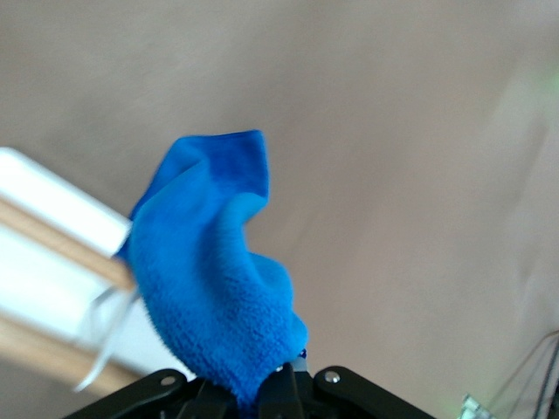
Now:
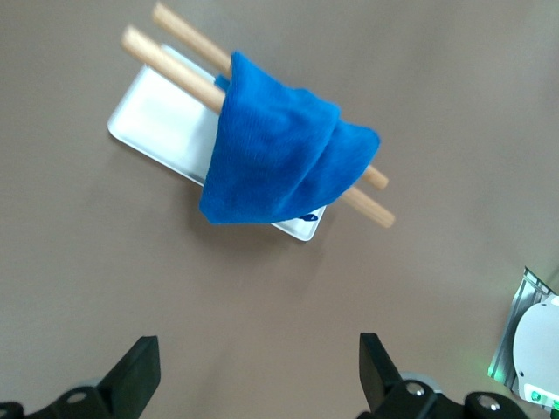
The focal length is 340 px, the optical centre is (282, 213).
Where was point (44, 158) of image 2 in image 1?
out of view
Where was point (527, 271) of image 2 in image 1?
[468, 397]
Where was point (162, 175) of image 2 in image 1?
out of view
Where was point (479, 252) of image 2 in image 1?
[414, 382]
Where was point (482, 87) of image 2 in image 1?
[436, 194]
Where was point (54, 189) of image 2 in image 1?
out of view
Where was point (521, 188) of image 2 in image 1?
[469, 305]
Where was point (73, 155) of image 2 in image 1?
out of view
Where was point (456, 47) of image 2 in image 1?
[410, 150]
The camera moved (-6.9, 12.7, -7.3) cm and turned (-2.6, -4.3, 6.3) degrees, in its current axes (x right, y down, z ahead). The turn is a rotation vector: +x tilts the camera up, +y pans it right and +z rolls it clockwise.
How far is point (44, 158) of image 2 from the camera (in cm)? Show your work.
Same point in image 1: out of view, so can't triangulate
Depth by eye ~ 29.1 cm
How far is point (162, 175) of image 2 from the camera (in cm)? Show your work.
Same point in image 1: out of view, so can't triangulate
Depth by eye ~ 33.2 cm
